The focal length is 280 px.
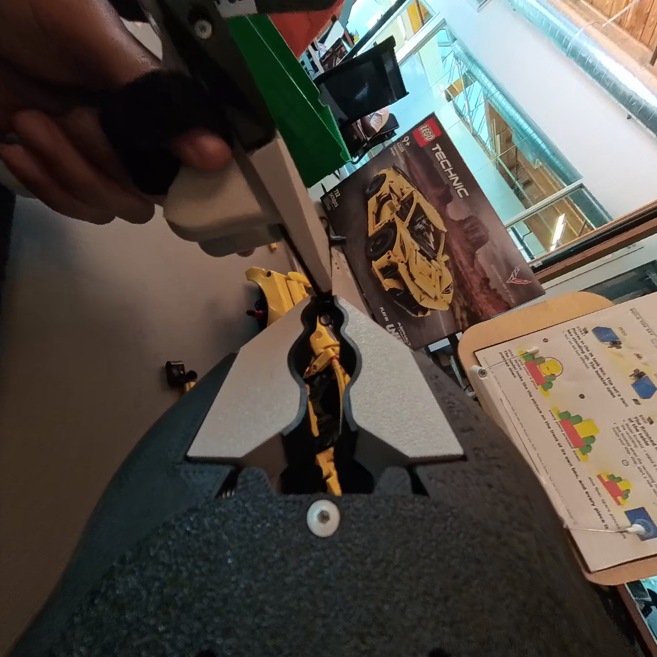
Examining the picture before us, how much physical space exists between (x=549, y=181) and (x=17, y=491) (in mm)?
5134

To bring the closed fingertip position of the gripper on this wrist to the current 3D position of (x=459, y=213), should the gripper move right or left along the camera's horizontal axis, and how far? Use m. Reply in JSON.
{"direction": "right", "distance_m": 0.230}

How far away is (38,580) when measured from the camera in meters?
0.102

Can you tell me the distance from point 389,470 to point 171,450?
0.167ft

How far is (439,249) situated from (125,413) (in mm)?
501

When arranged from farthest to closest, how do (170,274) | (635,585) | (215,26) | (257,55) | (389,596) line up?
(635,585) > (257,55) > (170,274) > (215,26) > (389,596)

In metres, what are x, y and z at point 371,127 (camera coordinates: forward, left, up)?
(3.052, -0.475, 2.229)

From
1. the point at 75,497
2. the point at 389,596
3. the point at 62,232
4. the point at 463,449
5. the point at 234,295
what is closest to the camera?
the point at 389,596

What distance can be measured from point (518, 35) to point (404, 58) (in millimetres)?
1798

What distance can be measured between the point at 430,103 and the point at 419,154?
5502 millimetres

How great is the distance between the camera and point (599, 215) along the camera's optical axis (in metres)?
3.136

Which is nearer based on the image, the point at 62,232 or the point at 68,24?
the point at 68,24

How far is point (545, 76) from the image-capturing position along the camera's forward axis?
340.1 cm

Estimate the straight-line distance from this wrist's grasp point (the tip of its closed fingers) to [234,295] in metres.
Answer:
0.136

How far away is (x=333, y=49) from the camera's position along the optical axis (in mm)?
2648

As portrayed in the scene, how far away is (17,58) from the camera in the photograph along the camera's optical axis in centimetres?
10.3

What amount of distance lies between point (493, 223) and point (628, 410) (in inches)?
12.74

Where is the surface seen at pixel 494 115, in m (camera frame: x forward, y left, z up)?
(4.254, -2.559, 3.288)

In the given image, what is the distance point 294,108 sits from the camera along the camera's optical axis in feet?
1.432

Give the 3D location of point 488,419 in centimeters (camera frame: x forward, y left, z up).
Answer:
(7.2, -4.2, -2.4)

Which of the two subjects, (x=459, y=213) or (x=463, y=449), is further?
(x=459, y=213)

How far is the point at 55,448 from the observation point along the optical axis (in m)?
0.121

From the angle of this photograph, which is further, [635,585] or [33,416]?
[635,585]

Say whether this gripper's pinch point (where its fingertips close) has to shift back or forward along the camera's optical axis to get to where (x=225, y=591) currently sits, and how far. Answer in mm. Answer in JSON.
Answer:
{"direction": "back", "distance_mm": 111}

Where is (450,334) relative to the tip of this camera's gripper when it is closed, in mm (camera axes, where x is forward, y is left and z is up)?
(334, -217, -25)

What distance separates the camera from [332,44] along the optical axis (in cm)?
268.4

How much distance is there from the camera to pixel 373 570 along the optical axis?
4.3cm
